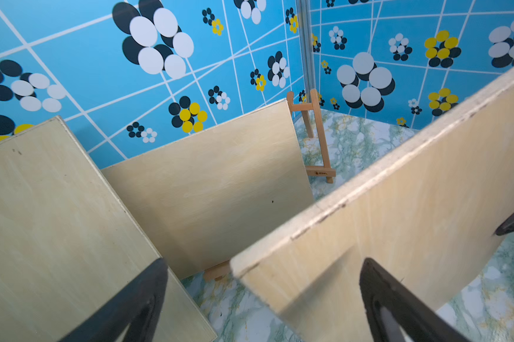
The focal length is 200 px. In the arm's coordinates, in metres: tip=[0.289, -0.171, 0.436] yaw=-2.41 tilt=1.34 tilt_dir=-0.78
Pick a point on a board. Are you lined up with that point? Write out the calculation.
Board: pixel (58, 244)
Spot straight below the gripper: (259, 268)
Offset right in the picture ≈ -0.352 m
Offset up in the picture ≈ 0.113 m
Picture right, in the arm's axes = (cos(yaw), sin(yaw)) = (cos(-2.41), sin(-2.41)) = (-0.744, -0.668)
Picture up, in the arm's axes = (-sin(yaw), cos(yaw)) = (0.668, -0.744)
Move = offset right × picture right + offset up × picture up = -0.352 × (-0.744, -0.668) + 0.113 × (0.668, -0.744) = (0.337, 0.151) m
Target = tip + move = (0.289, -0.171) + (0.337, 0.151) = (0.626, -0.020) m
Length of the move = √(0.337² + 0.151²) = 0.369 m
Lined up (within 0.02 m)? 0.369 ≥ 0.02, so no
